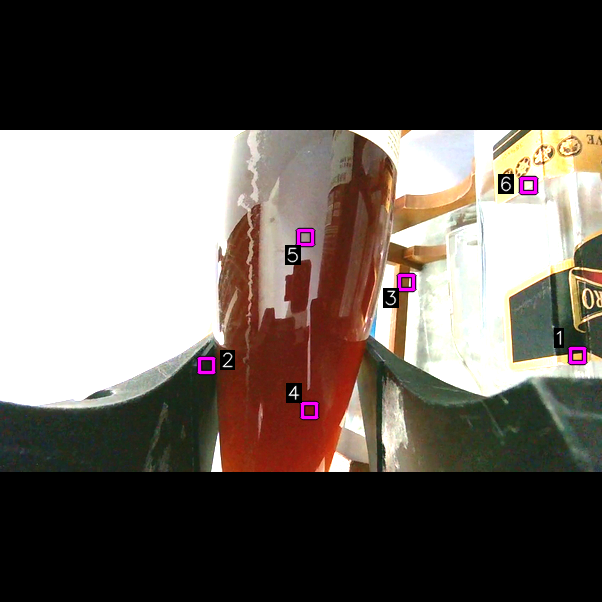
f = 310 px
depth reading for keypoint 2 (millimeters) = 108
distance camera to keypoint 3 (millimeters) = 451
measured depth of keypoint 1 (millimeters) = 129
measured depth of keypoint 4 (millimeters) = 109
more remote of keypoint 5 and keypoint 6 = keypoint 6
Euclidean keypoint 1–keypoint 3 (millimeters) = 327
